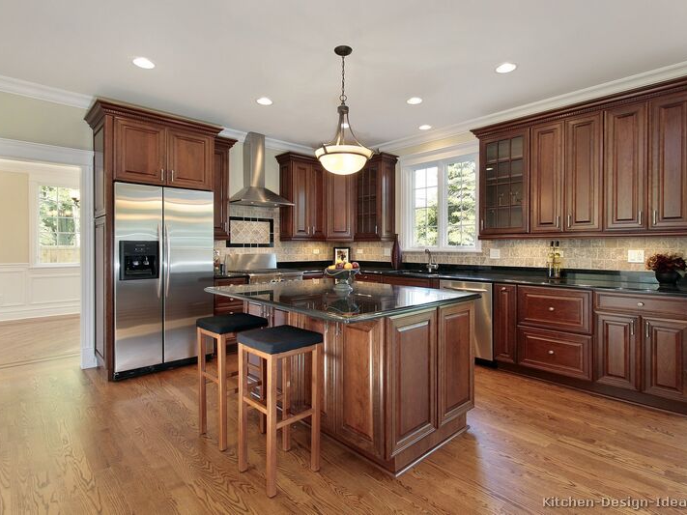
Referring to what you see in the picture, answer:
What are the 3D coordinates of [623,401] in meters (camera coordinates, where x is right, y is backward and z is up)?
(2.21, -3.06, -1.14)

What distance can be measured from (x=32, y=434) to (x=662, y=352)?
441 cm

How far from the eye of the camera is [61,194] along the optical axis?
674 centimetres

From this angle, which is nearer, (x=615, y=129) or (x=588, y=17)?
(x=588, y=17)

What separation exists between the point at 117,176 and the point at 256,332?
2391 millimetres

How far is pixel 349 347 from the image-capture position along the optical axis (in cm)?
216

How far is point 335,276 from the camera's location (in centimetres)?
278

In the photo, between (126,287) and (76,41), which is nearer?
(76,41)

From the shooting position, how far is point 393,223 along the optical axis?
18.0ft

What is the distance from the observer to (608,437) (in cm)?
248

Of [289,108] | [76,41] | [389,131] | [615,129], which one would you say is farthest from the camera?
[389,131]

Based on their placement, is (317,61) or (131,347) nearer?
(317,61)

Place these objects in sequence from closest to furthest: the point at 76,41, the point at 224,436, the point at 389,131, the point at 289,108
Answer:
the point at 224,436, the point at 76,41, the point at 289,108, the point at 389,131

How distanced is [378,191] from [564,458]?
3831 millimetres

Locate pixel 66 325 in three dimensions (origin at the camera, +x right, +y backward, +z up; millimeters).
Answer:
(-4284, -5972, -1046)

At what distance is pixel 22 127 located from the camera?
3516 millimetres

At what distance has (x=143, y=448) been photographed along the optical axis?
234cm

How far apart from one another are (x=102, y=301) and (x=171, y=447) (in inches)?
78.2

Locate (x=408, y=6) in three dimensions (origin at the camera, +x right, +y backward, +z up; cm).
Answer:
(40, -236, 153)

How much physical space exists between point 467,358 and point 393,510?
107cm

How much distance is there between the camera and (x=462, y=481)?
201 centimetres

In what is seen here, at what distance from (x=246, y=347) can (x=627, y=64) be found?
3.61 metres

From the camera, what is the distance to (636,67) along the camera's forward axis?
316 cm
